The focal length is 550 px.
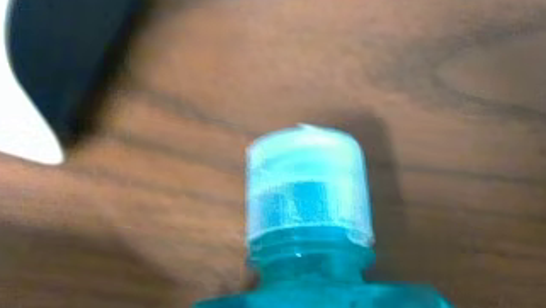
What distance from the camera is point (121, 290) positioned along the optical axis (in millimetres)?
167

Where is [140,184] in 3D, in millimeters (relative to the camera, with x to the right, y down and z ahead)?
(-41, 10, 181)

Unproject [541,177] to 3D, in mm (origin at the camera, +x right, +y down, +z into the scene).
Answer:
(82, 7, 159)

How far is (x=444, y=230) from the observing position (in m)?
0.16

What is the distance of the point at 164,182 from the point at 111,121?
0.03m

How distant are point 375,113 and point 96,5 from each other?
0.09 metres

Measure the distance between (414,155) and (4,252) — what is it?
0.427 ft

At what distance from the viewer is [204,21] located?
8.05 inches

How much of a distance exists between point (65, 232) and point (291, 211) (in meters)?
0.10

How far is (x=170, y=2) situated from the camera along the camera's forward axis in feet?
0.69

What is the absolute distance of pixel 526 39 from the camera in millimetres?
180

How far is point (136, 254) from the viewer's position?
0.562 ft

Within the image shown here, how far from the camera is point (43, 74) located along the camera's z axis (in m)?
0.16

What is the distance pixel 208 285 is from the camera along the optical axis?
163 millimetres

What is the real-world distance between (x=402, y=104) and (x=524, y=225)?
0.05 metres

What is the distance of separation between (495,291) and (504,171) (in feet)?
0.12

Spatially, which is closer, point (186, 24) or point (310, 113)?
point (310, 113)

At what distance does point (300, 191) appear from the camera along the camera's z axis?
0.10 metres

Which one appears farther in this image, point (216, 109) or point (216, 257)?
point (216, 109)

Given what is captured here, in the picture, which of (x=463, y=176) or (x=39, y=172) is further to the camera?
(x=39, y=172)

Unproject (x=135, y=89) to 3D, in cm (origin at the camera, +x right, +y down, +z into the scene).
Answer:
(-4.6, -2.1, 19.7)
